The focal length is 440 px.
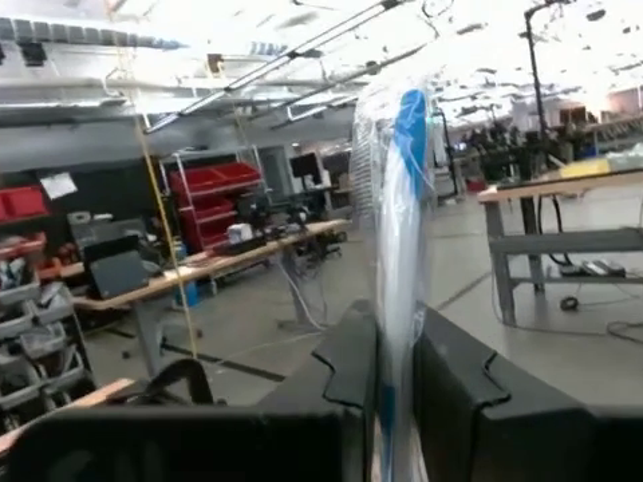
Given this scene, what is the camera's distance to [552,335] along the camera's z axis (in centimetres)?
230.6

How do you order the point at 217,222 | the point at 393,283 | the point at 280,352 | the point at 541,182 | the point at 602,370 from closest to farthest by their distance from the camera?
1. the point at 393,283
2. the point at 602,370
3. the point at 541,182
4. the point at 280,352
5. the point at 217,222

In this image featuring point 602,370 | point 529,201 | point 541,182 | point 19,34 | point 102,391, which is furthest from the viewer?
point 19,34

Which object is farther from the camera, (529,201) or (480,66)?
(480,66)

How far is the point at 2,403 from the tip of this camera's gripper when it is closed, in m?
2.26

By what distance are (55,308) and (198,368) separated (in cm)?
155.7

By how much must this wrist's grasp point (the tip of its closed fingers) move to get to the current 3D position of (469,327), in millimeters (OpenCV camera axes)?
(922, 527, 2578)

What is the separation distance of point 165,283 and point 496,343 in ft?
5.94

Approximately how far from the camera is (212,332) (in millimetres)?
3738

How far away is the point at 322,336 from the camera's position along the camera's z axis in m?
3.12

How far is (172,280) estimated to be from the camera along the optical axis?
2.23 m

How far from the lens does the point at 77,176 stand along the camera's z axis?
15.037 ft

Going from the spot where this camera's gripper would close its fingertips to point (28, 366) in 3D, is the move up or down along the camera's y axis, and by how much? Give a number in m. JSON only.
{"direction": "down", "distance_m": 0.524}

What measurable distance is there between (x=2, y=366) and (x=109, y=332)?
8.571 feet

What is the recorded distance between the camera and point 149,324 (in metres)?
2.56

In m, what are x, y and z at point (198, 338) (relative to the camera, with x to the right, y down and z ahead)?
(-1.029, 0.819, 3.699)

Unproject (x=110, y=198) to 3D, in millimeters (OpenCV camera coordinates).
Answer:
(-2253, -453, 4734)

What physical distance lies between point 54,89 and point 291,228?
3078 mm

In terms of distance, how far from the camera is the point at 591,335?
2.20 meters

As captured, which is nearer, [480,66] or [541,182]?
[541,182]

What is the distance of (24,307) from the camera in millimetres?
1897

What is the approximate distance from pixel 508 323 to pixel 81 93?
4524mm

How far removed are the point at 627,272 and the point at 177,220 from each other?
431.3 centimetres

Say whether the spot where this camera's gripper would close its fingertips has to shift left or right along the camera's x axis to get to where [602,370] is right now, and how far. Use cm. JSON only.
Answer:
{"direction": "right", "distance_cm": 125.8}

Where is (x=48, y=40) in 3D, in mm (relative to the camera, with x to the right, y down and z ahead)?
(-2361, -1739, 3849)

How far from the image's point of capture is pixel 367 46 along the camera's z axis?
5.13 m

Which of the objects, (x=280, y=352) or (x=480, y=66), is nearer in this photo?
(x=280, y=352)
